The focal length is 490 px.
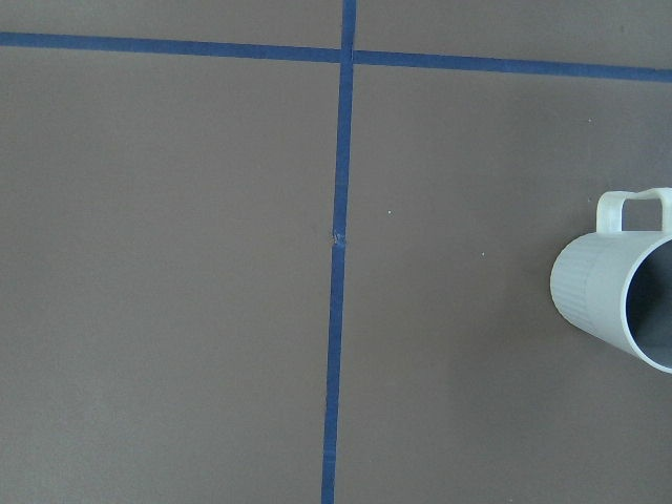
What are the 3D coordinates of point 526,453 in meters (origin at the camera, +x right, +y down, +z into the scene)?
(0.148, 0.154, 0.379)

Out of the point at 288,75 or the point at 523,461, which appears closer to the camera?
the point at 288,75

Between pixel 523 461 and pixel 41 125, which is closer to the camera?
pixel 41 125

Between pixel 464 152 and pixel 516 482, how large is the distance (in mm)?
258

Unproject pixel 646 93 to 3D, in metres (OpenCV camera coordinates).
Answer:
(0.232, -0.121, 0.364)

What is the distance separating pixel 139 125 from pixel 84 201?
68 mm

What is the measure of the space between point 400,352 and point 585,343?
0.14 meters

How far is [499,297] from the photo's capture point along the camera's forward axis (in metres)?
0.37

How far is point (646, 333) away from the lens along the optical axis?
0.35 metres

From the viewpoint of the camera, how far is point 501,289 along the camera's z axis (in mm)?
371

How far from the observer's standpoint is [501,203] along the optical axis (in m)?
0.37

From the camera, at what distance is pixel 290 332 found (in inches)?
14.47

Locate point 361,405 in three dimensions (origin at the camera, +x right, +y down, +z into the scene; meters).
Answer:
(0.019, 0.115, 0.373)

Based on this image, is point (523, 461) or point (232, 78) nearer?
point (232, 78)

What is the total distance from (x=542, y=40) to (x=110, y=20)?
31.4 centimetres

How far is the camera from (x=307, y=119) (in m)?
0.36

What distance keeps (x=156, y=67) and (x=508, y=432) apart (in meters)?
0.38

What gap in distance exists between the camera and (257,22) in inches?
13.87

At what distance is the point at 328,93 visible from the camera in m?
0.36

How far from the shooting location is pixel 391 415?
374mm

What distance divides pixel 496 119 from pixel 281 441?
29.1 cm
